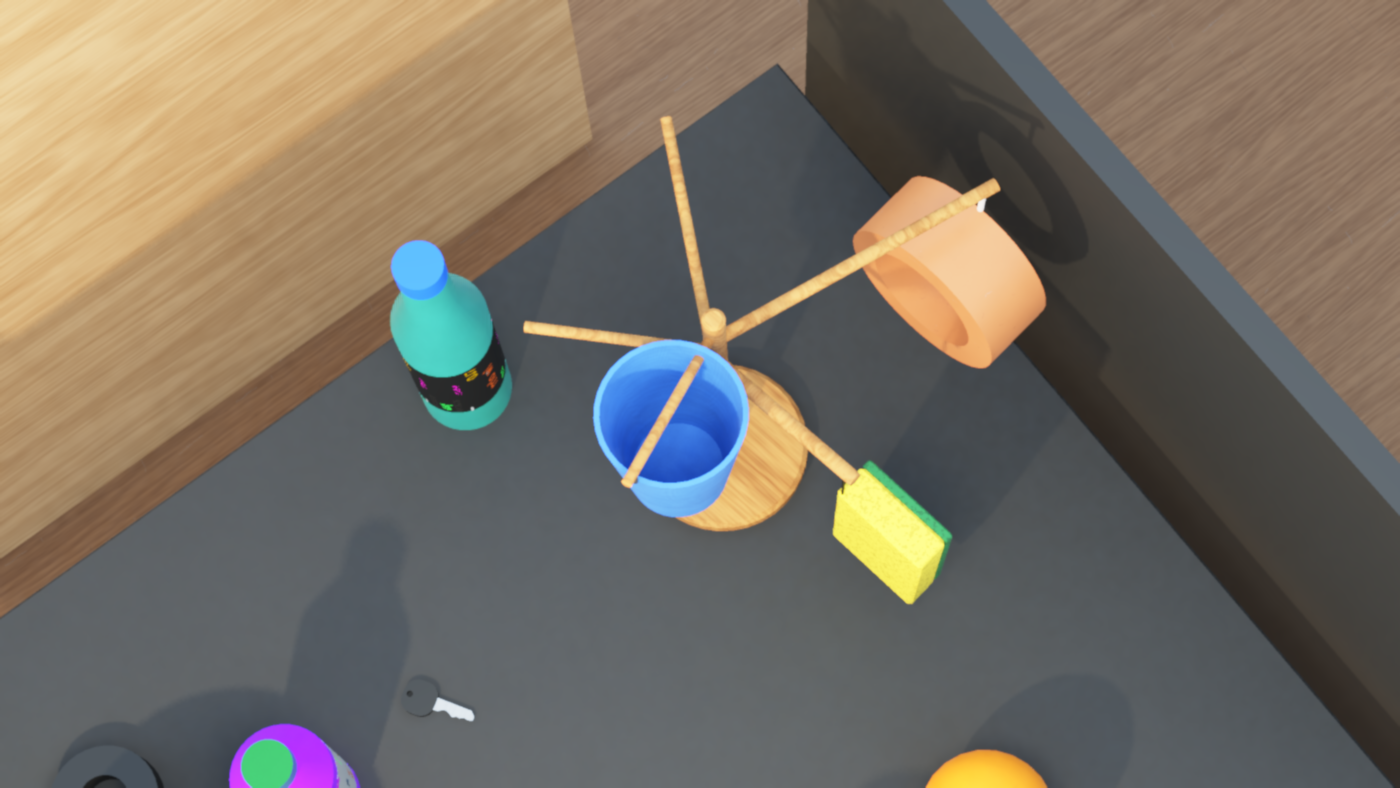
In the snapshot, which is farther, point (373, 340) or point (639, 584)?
point (373, 340)

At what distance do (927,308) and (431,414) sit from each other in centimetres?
34.2

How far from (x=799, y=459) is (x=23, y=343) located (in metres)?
0.766

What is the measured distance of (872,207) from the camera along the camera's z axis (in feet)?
5.323

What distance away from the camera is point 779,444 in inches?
61.42

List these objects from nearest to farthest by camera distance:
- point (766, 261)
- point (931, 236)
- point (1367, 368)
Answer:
point (931, 236) → point (766, 261) → point (1367, 368)

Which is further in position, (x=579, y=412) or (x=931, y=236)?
(x=579, y=412)

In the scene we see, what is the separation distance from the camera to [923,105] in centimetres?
156.2

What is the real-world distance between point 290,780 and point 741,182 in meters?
0.515

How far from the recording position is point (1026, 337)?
168.7cm

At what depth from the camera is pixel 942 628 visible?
153.5 cm

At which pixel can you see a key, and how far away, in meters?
(429, 701), 1.527 meters

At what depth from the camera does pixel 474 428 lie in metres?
1.582

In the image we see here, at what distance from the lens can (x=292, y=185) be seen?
2.077m

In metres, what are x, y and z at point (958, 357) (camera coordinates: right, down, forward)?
(0.158, -0.022, 1.470)

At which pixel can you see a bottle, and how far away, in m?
(448, 340), 1.435 m

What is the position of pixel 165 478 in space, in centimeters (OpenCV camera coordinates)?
(-52.0, 8.2, 233.5)

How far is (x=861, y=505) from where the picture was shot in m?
1.411

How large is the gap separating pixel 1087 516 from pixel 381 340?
39.44 inches
